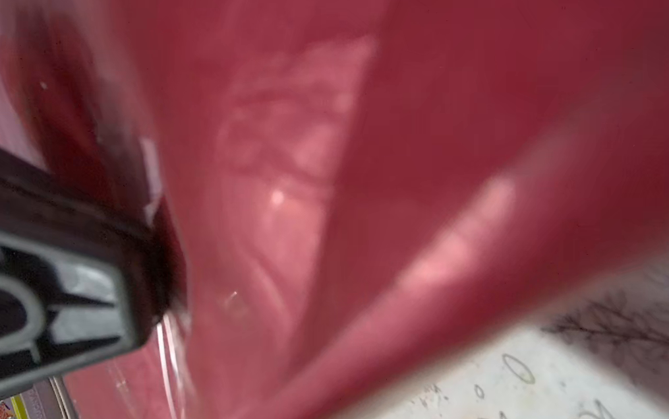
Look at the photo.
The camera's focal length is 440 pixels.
The surface at (608, 413) — depth? Report lengths in centimetres. The camera sees the surface at (608, 413) at a depth of 10.1 centimetres.
Would the surface at (541, 375) be more than 4.9 centimetres from the camera in this shot? Write 1 for yes and 0 for no. 1
What is the distance between the surface at (509, 399) and the surface at (648, 405), measured point to point? Report lengths in centimetres. The direct distance between the surface at (509, 399) and the surface at (648, 405) works out to 2.8 centimetres.
The surface at (62, 336) is less than 9 centimetres from camera, true? Write 1 for yes and 0 for no. 1
I want to know how far the surface at (541, 375) is from the surface at (23, 358). Report lengths in centimetres. The real-world distance between the surface at (541, 375) and the surface at (23, 358) is approximately 10.6 centimetres.
What's the z-distance of the surface at (509, 399) from the camera? Report lengths in centimetres. The camera sees the surface at (509, 399) at a depth of 11.6 centimetres.
Is the surface at (648, 405) in excess of 20 centimetres from the lens? Write 1 for yes and 0 for no. 0
which of the surface at (455, 377) and the surface at (23, 358) does the camera see from farther away Between the surface at (23, 358) and the surface at (455, 377), the one that lies farther from the camera is the surface at (455, 377).
